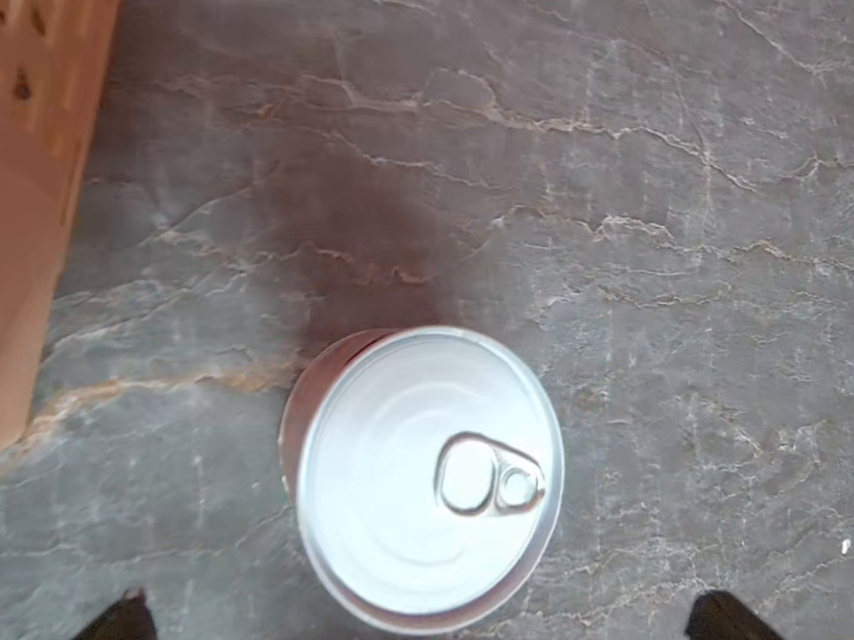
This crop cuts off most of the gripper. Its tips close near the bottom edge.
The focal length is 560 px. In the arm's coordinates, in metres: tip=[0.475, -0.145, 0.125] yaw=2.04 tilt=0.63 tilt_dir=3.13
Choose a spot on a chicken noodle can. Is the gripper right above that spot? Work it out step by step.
Chicken noodle can: pixel (419, 433)
Spot straight below the gripper: (358, 534)
Error right in the picture: about 0.016 m
Error up in the picture: about 0.023 m
Picture right, in the arm's axes = (cos(yaw), sin(yaw)) = (cos(2.04), sin(2.04)) = (-0.452, 0.892)
Picture up, in the arm's axes = (-sin(yaw), cos(yaw)) = (-0.892, -0.452)
Move = error right * picture right + error up * picture up = 0.016 * (-0.452, 0.892) + 0.023 * (-0.892, -0.452) = (-0.028, 0.004) m
Goal = tip + move = (0.475, -0.145) + (-0.028, 0.004) = (0.447, -0.141) m
Distance to move = sqrt((-0.028)^2 + 0.004^2) = 0.028 m
Lined up (within 0.02 m)? 0.028 >= 0.02, so no
